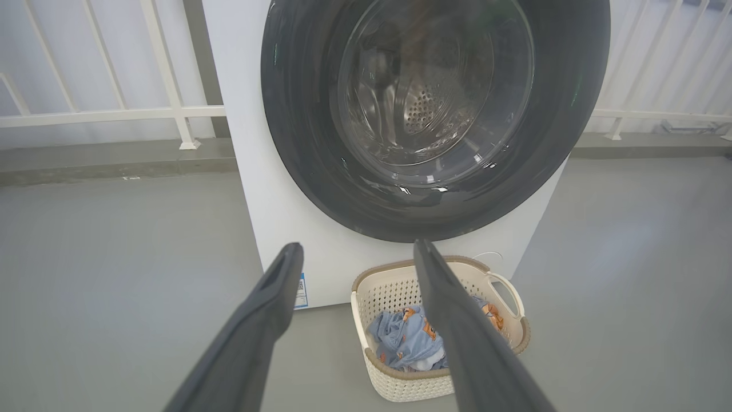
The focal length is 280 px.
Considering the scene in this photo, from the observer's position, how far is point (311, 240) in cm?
49.1

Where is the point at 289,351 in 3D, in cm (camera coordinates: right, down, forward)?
(-14.3, 28.5, 53.1)

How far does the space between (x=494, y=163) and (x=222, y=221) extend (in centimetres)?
76.6

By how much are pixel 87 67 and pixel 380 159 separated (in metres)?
1.071

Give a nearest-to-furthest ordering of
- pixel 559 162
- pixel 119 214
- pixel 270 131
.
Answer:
1. pixel 270 131
2. pixel 559 162
3. pixel 119 214

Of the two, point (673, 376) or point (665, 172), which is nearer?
point (673, 376)

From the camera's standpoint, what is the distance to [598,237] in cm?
86.4

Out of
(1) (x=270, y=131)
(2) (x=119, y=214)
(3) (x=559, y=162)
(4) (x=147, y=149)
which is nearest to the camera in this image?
(1) (x=270, y=131)

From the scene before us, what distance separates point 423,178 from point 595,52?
0.287m

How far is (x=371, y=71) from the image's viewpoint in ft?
1.318

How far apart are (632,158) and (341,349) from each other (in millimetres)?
1635

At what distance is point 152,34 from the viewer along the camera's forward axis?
2.655ft

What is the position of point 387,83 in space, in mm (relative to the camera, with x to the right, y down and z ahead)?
(33, -172, 421)

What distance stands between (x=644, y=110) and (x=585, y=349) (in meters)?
1.359

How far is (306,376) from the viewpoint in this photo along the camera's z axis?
1.617 ft

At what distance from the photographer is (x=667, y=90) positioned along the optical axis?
4.057 feet

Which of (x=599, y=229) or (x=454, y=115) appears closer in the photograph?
(x=454, y=115)

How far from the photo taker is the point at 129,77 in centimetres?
92.1

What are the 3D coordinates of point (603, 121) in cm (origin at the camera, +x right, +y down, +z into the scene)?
(116.9, -38.7, 135.7)

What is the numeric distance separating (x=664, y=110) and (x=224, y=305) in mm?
1989

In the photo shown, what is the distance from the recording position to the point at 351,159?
42.4cm

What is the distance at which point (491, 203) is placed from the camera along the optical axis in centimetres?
47.8
